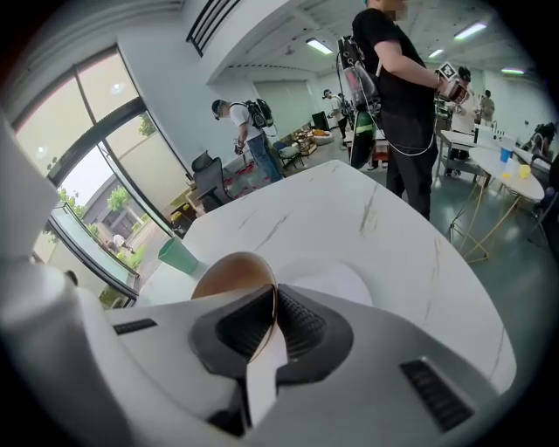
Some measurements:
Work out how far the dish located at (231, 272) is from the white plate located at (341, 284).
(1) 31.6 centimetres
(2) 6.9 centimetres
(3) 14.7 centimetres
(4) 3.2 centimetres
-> (3) 14.7 centimetres
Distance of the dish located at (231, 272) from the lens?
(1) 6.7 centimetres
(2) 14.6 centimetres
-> (2) 14.6 centimetres
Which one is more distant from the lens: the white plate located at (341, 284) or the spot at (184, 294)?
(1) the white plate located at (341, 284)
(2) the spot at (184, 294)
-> (2) the spot at (184, 294)
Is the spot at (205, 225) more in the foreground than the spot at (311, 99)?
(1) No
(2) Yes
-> (2) Yes
